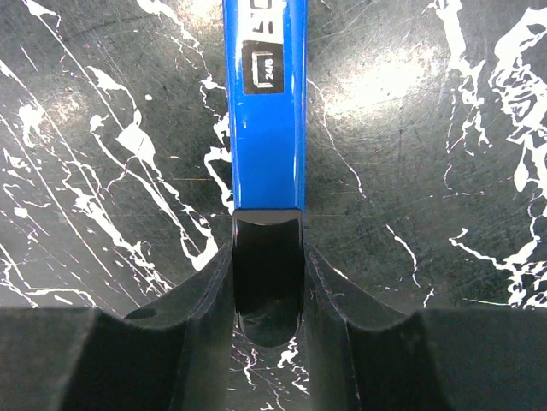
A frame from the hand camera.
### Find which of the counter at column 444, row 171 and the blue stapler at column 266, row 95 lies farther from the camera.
the counter

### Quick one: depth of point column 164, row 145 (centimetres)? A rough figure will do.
16 cm

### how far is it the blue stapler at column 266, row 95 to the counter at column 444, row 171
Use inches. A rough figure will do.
4 in

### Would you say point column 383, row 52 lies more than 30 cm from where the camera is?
no

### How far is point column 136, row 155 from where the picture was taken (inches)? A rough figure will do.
6 in

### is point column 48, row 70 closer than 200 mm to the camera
yes

